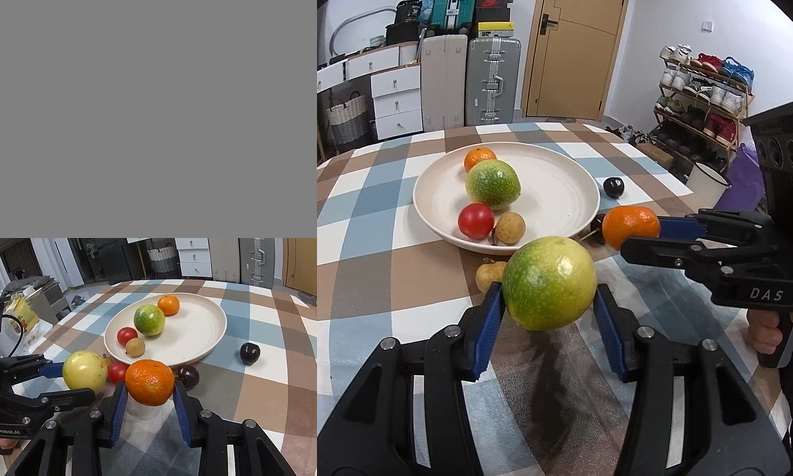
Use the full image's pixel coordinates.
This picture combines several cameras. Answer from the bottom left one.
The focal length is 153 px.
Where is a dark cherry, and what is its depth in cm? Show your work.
Position in the image: (188, 376)
Edge pixels: (179, 366), (196, 385)
Size in pixels = sqrt((196 - 179)^2 + (385 - 366)^2) = 25 px
Actual size ≈ 2.8 cm
Depth = focal length * actual size / size in pixels = 153 * 2.8 / 25 = 17.1 cm
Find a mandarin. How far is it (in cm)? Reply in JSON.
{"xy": [150, 382], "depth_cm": 10.6}
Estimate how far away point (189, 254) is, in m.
1.337
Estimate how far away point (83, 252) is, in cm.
217.0
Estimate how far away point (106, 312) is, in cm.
38.8
